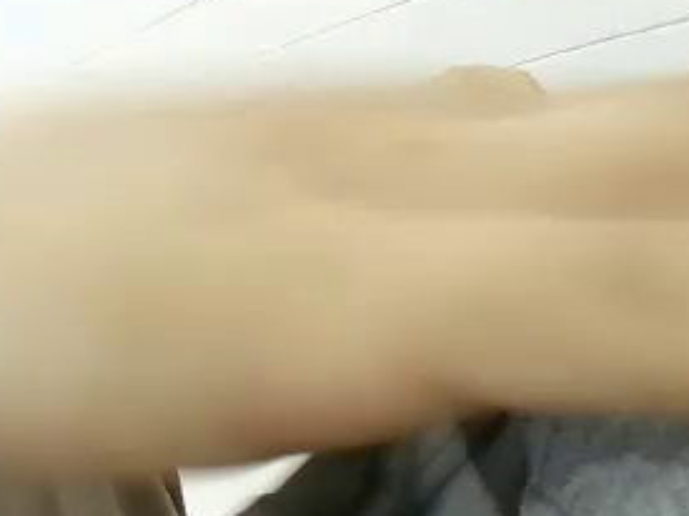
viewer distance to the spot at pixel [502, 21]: 167.6 cm
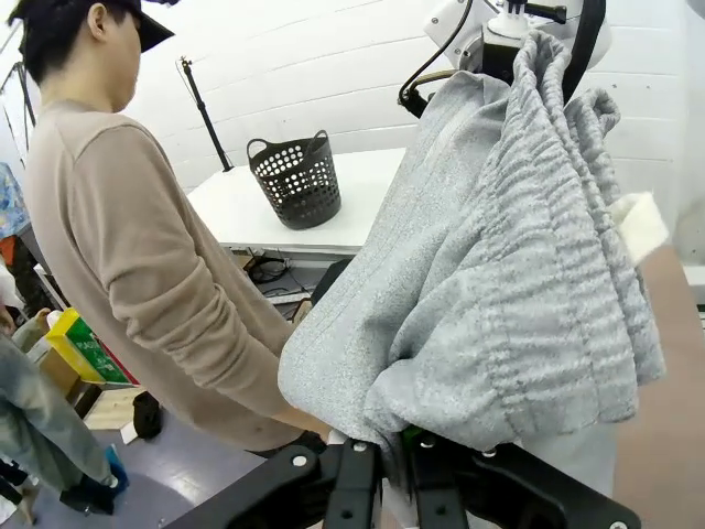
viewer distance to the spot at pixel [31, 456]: 122.8 cm
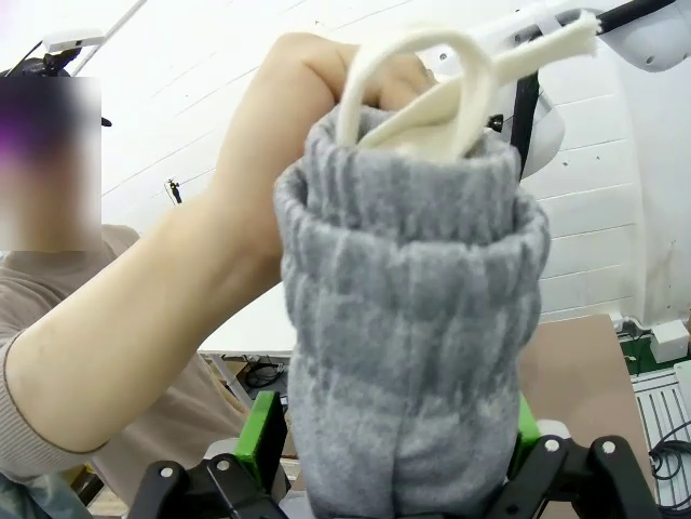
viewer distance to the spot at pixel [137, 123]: 197.6 cm
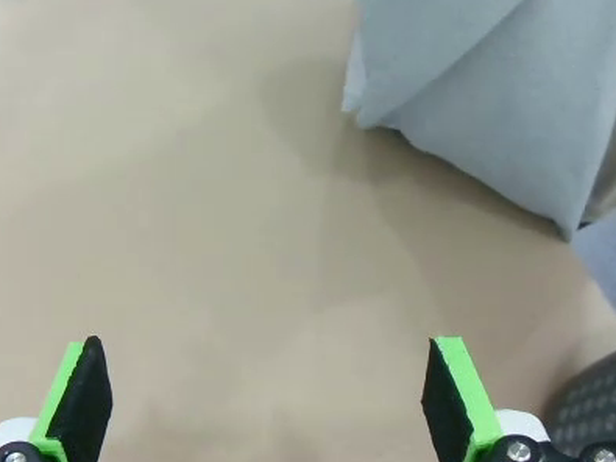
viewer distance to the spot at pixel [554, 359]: 51.6 cm
